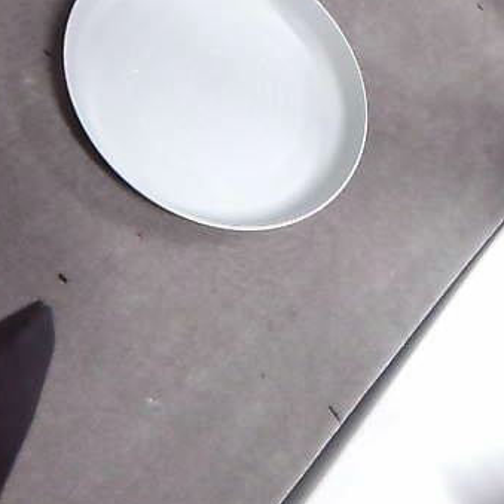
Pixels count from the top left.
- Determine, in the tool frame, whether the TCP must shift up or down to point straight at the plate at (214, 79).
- Down.
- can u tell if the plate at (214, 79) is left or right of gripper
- Left.
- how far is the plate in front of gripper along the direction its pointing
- 29.0 cm.
